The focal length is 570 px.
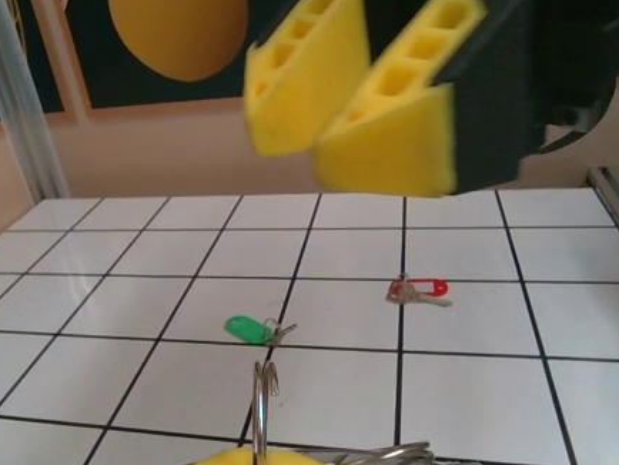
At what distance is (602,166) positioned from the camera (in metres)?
0.694

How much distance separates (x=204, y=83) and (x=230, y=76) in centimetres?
3.6

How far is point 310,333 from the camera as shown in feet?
1.507

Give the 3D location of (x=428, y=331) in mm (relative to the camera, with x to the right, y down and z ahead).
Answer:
(93, 78, 450)

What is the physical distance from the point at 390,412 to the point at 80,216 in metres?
0.507

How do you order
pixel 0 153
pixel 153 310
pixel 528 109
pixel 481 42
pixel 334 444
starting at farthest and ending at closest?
pixel 0 153, pixel 153 310, pixel 334 444, pixel 528 109, pixel 481 42

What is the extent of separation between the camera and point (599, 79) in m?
0.177

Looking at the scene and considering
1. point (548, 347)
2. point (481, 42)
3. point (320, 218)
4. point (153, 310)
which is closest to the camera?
point (481, 42)

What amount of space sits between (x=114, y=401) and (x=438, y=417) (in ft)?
0.759

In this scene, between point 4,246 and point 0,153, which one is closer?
point 4,246

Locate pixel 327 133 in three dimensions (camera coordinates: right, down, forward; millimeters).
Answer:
(5, -27, 157)

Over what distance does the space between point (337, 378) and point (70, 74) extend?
576 mm

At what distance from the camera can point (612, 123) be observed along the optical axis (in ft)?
2.200

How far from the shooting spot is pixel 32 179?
2.608 feet

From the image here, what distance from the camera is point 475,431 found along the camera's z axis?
35.8 centimetres

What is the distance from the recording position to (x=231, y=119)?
2.423 feet

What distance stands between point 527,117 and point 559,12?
0.105 feet

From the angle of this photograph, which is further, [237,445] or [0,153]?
[0,153]

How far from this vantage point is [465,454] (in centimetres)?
34.3

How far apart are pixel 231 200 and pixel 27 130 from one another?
1.054ft

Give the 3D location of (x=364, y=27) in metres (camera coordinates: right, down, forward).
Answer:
(0.018, -0.068, 0.196)

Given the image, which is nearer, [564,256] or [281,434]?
[281,434]

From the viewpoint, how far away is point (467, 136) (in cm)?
16.0
